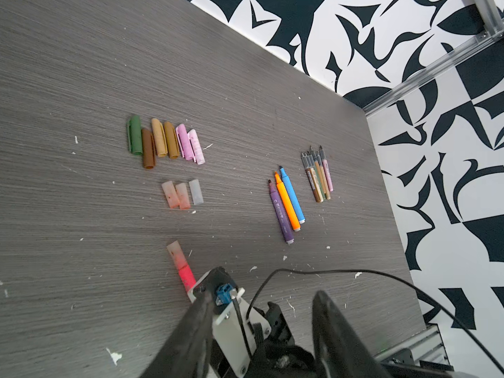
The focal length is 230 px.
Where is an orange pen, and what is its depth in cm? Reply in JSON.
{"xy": [279, 182], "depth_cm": 49.7}
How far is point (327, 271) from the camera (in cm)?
50.6
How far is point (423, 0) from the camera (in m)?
0.620
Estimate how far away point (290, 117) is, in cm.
62.2
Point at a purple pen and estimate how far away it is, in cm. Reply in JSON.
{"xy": [284, 220], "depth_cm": 46.4}
